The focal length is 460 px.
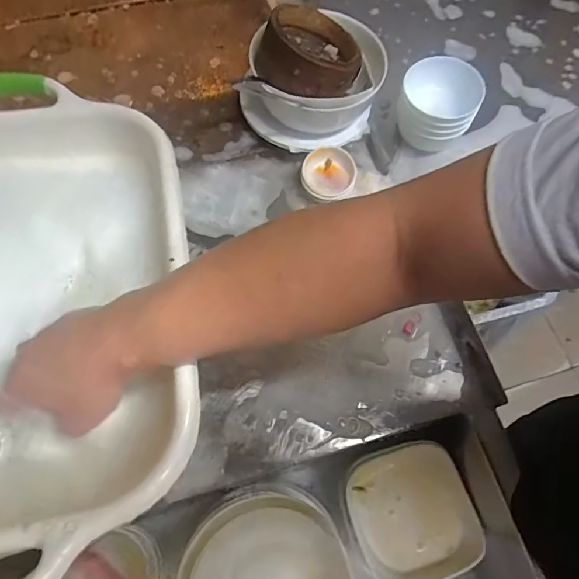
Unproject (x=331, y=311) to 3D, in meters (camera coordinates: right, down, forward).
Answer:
(0.030, 0.015, 0.326)

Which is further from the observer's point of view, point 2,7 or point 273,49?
point 2,7

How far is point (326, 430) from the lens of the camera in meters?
0.53

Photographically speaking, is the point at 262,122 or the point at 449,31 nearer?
the point at 262,122

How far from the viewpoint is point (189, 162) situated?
661 millimetres

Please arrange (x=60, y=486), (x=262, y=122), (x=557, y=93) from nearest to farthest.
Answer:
1. (x=60, y=486)
2. (x=262, y=122)
3. (x=557, y=93)

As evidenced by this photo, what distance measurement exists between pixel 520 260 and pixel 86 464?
0.39m

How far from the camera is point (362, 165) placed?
0.68 metres

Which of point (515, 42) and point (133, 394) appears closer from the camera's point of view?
point (133, 394)

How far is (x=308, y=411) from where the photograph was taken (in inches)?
21.24

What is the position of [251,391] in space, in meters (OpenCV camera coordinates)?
(-0.044, 0.121, 0.541)

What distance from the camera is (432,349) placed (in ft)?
1.82

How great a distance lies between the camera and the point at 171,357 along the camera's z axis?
346 mm

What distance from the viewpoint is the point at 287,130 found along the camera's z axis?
65.0 cm

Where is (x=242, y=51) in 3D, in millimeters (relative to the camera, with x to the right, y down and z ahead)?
(-77, -394, 753)

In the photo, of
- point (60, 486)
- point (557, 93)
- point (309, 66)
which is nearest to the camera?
point (60, 486)

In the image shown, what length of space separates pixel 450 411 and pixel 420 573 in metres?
0.20

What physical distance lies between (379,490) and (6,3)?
0.98 m

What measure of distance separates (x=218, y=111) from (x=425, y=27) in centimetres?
39.1

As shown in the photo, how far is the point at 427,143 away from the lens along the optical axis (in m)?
0.65

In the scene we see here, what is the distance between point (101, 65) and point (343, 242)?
62.3cm

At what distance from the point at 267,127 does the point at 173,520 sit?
0.57 metres

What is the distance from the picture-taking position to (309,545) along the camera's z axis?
53.7 centimetres
